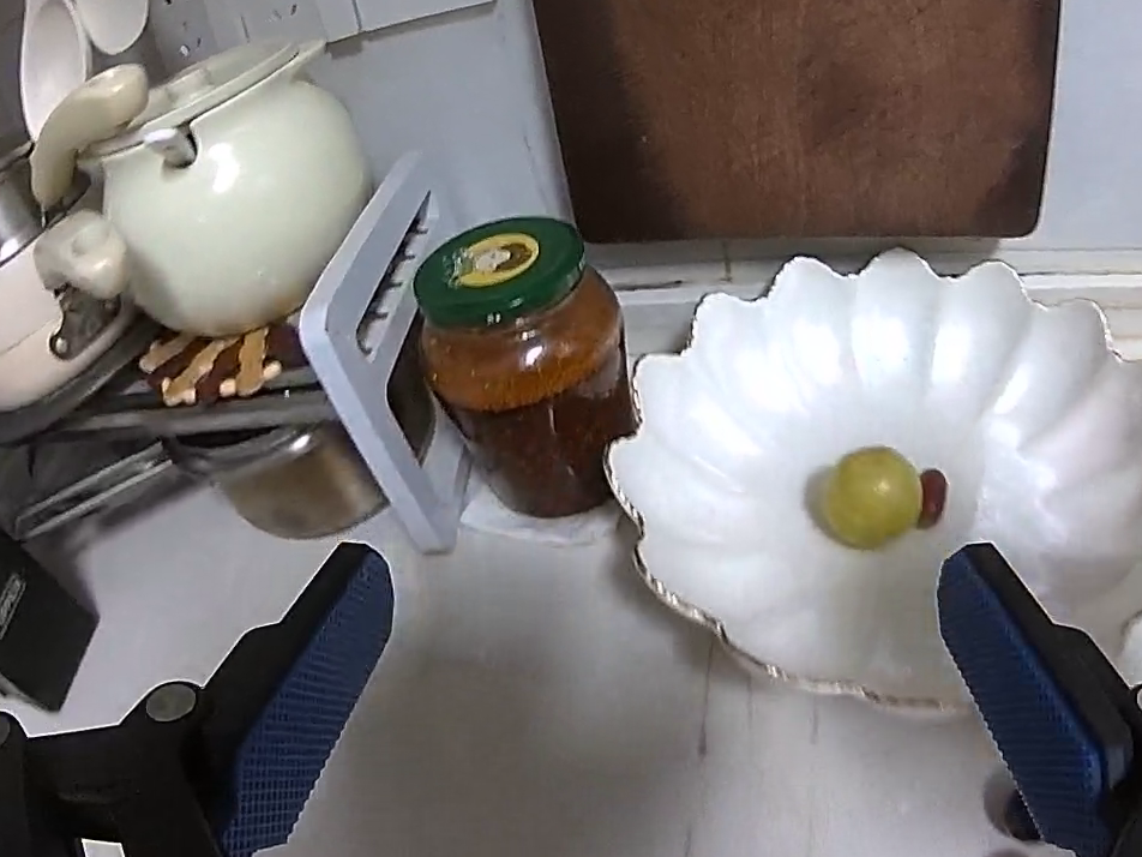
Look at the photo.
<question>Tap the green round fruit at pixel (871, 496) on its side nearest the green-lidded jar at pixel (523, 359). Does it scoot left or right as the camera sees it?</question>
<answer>right</answer>
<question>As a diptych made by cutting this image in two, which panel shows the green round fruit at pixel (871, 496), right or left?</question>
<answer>right</answer>
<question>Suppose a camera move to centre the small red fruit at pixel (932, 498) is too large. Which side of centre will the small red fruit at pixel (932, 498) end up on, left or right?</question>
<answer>left</answer>
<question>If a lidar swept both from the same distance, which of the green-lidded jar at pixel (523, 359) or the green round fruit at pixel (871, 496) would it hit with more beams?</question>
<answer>the green-lidded jar</answer>
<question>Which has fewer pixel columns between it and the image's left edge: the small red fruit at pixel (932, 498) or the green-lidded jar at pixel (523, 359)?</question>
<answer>the green-lidded jar</answer>
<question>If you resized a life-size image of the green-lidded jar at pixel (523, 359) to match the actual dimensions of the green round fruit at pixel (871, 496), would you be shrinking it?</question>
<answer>yes</answer>
